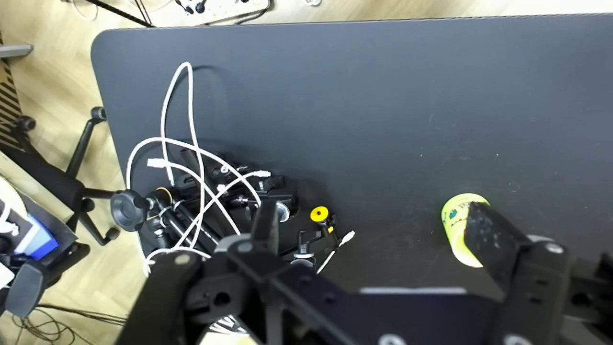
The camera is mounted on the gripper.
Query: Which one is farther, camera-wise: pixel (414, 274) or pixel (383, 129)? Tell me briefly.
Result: Farther: pixel (414, 274)
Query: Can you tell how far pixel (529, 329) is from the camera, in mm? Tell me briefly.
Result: Close to 72 mm.
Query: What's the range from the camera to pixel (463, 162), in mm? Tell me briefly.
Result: 596 mm.
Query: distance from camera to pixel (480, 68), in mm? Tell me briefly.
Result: 533 mm from the camera.
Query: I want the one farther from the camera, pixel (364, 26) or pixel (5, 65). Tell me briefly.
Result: Pixel (5, 65), by depth.
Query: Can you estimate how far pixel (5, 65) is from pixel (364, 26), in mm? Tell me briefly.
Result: I'd say 1985 mm.
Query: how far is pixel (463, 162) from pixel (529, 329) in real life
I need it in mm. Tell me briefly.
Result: About 570 mm, straight-line.
